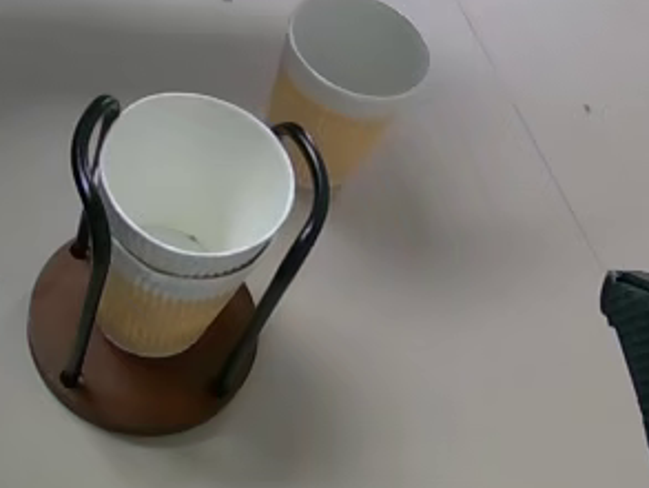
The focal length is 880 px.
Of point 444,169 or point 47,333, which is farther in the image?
point 444,169

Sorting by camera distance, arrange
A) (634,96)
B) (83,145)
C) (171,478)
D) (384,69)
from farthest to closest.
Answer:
(634,96)
(384,69)
(171,478)
(83,145)

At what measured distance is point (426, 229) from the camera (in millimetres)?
469

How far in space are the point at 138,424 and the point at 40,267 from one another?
0.09 m

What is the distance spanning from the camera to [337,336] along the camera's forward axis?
1.360 ft

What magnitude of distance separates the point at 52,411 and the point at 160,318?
0.206 feet

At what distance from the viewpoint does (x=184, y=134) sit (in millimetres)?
323

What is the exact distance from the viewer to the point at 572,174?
530mm

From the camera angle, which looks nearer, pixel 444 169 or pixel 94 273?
pixel 94 273

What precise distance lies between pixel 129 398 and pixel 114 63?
18.8 cm

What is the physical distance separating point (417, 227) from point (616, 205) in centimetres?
13.5

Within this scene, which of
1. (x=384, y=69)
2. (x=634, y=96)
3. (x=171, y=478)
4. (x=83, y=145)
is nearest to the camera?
(x=83, y=145)

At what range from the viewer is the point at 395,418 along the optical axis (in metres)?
0.41

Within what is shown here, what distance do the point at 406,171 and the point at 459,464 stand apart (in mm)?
159

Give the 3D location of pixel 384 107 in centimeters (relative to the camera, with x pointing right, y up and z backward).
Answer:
(2.6, 6.0, -39.7)

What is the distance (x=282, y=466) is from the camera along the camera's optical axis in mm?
373

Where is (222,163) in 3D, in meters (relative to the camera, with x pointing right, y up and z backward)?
(-0.038, 0.030, -0.330)

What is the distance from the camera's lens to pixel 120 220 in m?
0.29

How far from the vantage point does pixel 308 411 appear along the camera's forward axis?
1.283ft

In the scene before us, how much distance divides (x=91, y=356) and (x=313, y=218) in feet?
0.40

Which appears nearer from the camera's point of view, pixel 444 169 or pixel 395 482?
pixel 395 482

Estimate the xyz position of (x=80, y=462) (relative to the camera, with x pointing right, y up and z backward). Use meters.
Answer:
(-0.097, -0.087, -0.343)

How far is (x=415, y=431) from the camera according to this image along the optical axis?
405 millimetres
